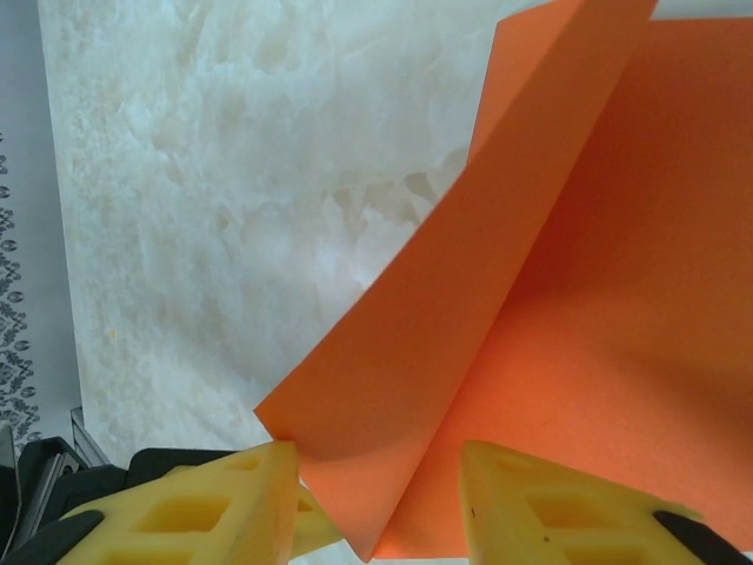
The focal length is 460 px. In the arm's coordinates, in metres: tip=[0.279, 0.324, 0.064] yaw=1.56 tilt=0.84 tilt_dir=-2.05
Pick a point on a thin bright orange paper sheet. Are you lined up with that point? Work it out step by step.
Thin bright orange paper sheet: pixel (610, 371)
Where the gripper would land if lowered straight down: (512, 397)
Error right in the image ≈ 0.026 m
Error up in the image ≈ 0.013 m
Image right, in the arm's axes = (cos(yaw), sin(yaw)) = (cos(1.56), sin(1.56)) = (0.011, 1.000)
Image up, in the arm's axes = (-sin(yaw), cos(yaw)) = (-1.000, 0.011)
Move = error right · image right + error up · image up = 0.026 · (0.011, 1.000) + 0.013 · (-1.000, 0.011) = (-0.013, 0.026) m
Target = tip + move = (0.279, 0.324) + (-0.013, 0.026) = (0.266, 0.350) m
Distance to move = √((-0.013)² + 0.026²) = 0.029 m
Lined up (within 0.02 m)? 0.029 ≥ 0.02, so no
